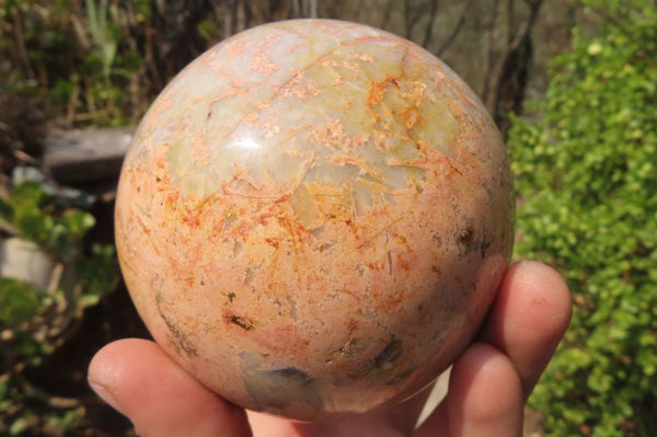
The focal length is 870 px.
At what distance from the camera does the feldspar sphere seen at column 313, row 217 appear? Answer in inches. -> 7.5 in
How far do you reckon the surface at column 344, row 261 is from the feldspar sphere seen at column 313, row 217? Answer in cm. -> 1.2 cm
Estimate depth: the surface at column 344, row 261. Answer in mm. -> 191 mm
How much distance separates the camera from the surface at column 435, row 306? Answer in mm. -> 199 mm
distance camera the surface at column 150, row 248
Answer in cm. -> 20.2 cm
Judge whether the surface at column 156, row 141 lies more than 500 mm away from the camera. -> no
